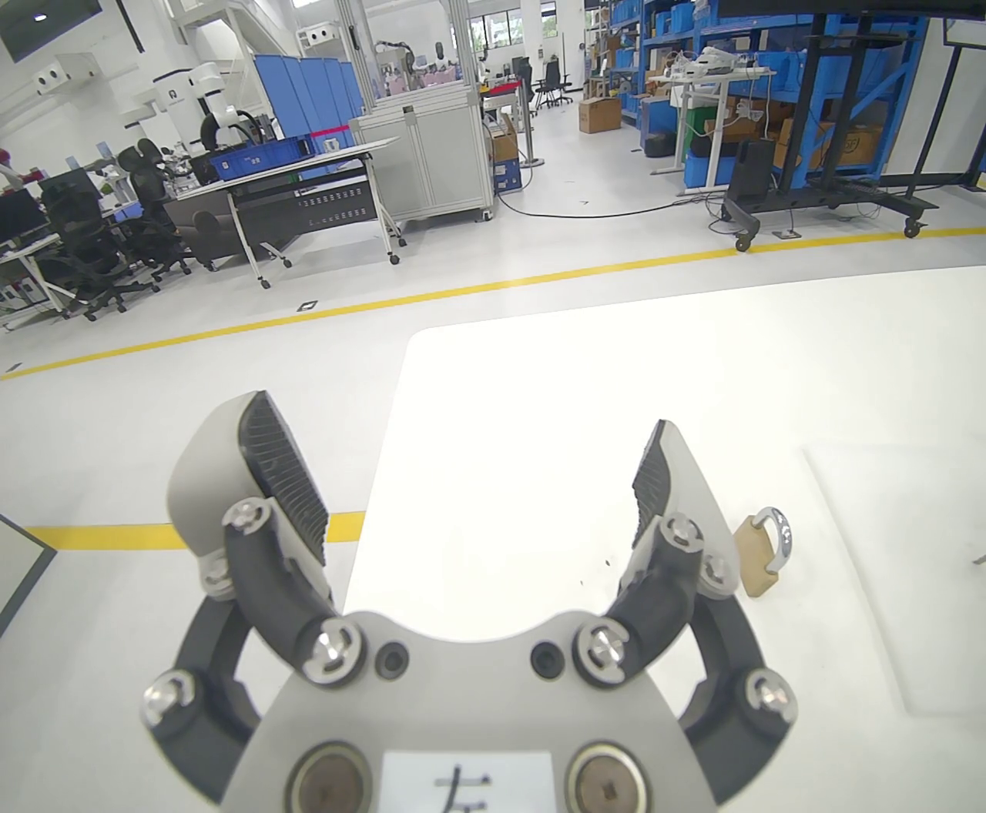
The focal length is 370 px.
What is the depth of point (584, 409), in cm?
38.7
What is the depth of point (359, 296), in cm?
237.9
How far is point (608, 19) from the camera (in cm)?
546.9
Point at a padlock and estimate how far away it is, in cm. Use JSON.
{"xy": [761, 563], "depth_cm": 22.9}
